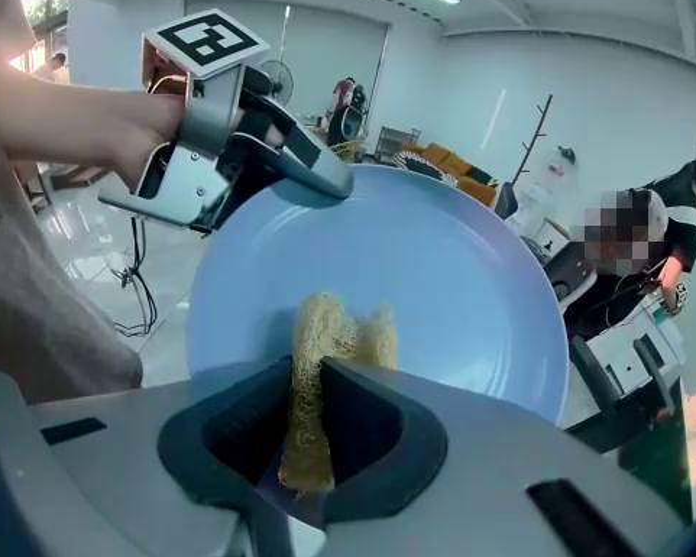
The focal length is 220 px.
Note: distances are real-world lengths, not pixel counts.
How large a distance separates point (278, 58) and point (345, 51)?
42.74 inches

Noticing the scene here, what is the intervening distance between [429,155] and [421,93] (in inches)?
47.87

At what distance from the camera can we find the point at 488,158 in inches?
97.88

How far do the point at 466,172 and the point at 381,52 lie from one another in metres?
2.409

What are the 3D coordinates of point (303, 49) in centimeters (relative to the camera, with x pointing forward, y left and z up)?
(227.9, 54.1, 354.0)

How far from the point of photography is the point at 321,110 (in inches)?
122.21

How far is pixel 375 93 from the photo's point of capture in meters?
2.967

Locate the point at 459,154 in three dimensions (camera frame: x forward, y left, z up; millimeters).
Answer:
(2898, -1757, 1813)

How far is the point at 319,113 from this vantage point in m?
3.130

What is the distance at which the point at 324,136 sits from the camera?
10.158 feet

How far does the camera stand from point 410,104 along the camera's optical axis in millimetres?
3167

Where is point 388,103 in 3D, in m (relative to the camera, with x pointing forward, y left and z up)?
(3.125, -0.823, 2.991)

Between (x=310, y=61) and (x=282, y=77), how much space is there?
0.670 metres

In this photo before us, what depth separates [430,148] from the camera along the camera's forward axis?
3.242m

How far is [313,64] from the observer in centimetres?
248.7

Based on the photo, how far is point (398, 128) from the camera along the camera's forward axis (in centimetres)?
345.8

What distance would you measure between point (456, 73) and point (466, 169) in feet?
5.632
